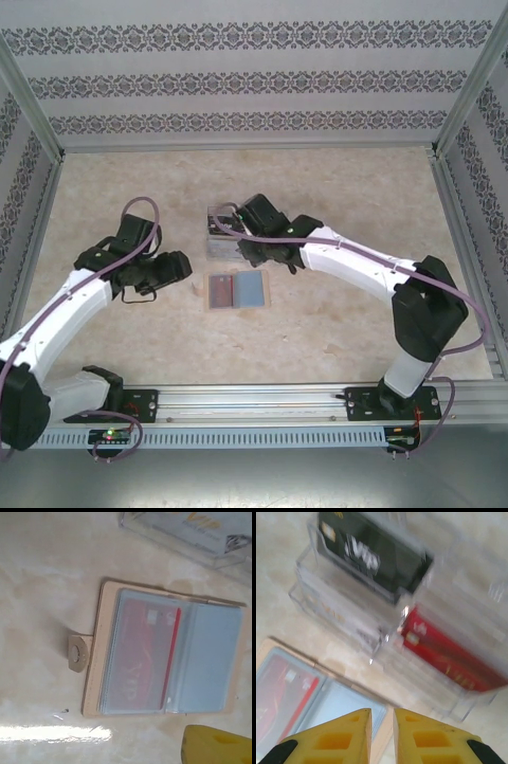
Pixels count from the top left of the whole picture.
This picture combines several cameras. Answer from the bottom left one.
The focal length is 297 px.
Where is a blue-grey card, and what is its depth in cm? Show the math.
Location: (209, 662)
Edges: (194, 712), (214, 605)
Size in the image = √((214 − 194)² + (712 − 605)²) = 109 px
True size ≈ 9.6 cm
Depth = focal length × true size ÷ size in the image = 297 × 9.6 ÷ 109 = 26.2 cm
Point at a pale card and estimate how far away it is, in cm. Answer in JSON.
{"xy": [203, 517], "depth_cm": 20.0}
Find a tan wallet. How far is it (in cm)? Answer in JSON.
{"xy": [92, 673], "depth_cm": 22.2}
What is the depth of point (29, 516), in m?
0.19
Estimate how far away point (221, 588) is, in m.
0.27
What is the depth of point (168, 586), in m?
0.24
